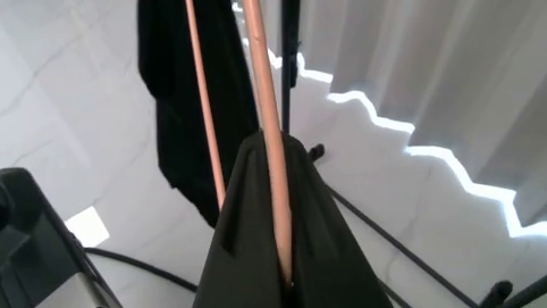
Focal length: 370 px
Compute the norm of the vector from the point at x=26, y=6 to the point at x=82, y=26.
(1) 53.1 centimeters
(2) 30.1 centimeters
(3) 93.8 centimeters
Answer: (1) 53.1 centimeters
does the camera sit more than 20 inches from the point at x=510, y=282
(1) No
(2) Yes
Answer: (2) Yes
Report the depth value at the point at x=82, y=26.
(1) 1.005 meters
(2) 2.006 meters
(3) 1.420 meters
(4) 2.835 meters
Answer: (2) 2.006 meters
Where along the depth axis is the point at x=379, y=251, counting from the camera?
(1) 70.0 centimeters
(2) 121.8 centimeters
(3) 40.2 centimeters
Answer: (2) 121.8 centimeters
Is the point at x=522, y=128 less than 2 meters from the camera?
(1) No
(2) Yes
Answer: (2) Yes
